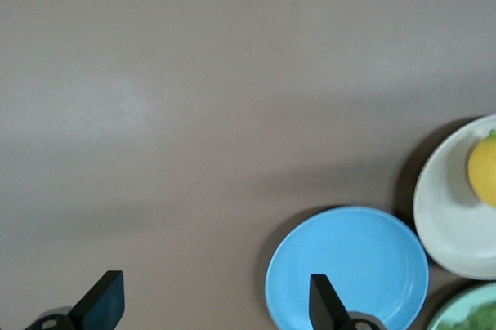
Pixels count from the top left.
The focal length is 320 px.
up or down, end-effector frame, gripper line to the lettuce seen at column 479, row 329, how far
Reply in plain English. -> Approximately 166 mm down.
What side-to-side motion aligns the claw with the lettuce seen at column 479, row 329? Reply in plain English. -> From here, 323 mm to the right.
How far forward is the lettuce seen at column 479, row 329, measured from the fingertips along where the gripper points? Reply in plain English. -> 230 mm along the approach axis.
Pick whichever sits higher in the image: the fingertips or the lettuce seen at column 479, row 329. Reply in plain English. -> The fingertips are higher in the image.
